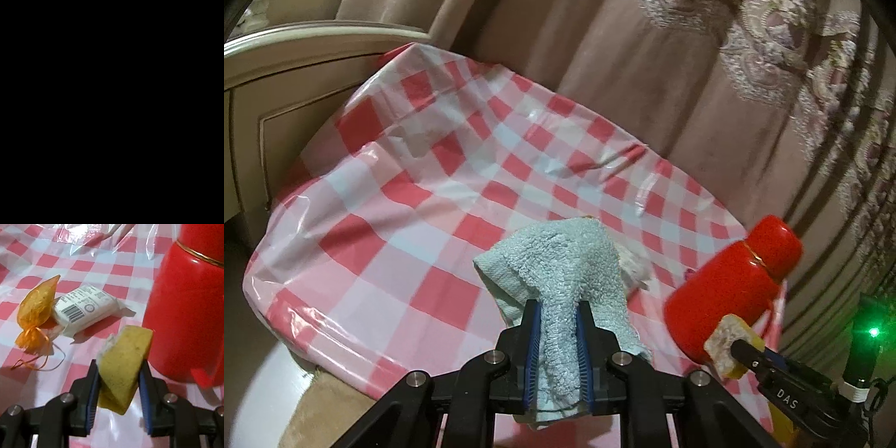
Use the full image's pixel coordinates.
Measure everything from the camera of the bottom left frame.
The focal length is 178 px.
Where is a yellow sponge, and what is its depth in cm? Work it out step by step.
Location: (124, 359)
Opposite edges: (97, 360), (138, 373)
Apparent size = √((138 − 97)² + (373 − 360)²) = 43 px
Real size ≈ 2.7 cm
Distance from the camera = focal length × real size / apparent size = 178 × 2.7 / 43 = 11.2 cm
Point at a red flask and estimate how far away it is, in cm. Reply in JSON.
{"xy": [206, 301], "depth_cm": 15.0}
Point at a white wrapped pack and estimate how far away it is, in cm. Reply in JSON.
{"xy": [85, 310], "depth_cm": 27.3}
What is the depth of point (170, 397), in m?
0.08
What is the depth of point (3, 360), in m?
0.24
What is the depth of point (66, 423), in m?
0.07
